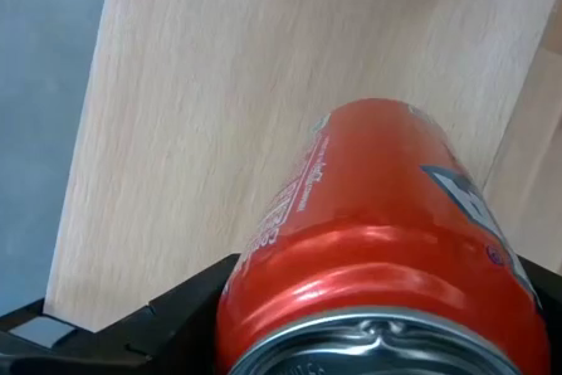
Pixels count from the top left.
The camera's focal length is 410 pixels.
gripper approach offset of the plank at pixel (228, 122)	4 inches
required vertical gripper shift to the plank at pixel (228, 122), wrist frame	Up: 1 inch
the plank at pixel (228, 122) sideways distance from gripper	Left: 2 inches
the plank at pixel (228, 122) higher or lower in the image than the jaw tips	Higher
